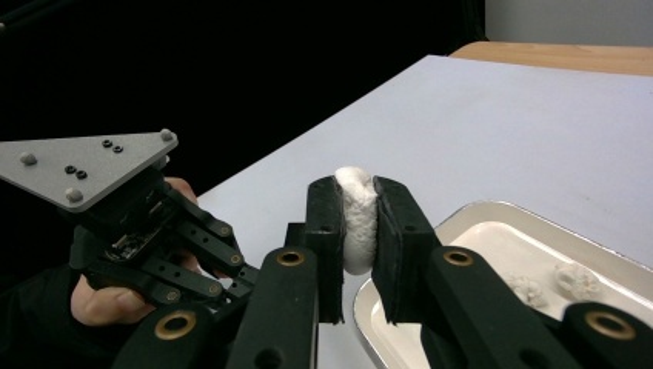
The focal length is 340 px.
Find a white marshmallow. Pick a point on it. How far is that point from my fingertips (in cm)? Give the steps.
Where the fingertips would meet: at (352, 210), depth ≈ 11.2 cm
White marshmallow: at (354, 220), depth ≈ 9.3 cm
Forward = object depth - fingertip depth = 9.3 - 11.2 = -1.9 cm
Right of the fingertips ≈ -0.1 cm
Down from the fingertips ≈ 0.2 cm
Total distance = √(forward² + right² + down²) = √((-1.9)² + (-0.1)² + 0.2²) = 1.9 cm
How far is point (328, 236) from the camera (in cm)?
7.4
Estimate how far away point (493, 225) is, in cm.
26.1
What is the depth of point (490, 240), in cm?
25.2
